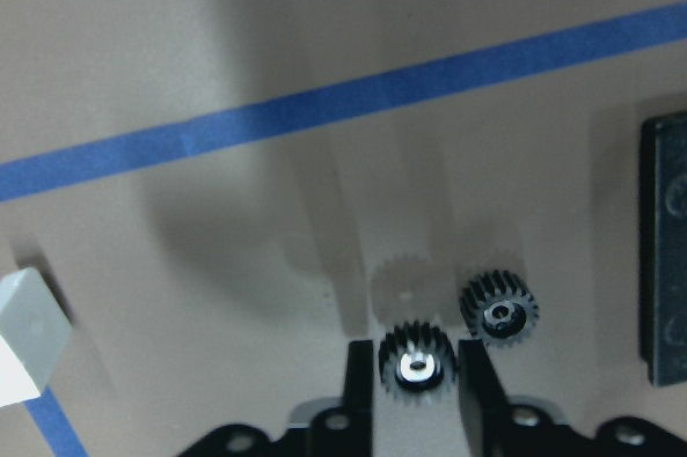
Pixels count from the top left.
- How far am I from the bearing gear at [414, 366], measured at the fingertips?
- About 0.2 cm straight-line.
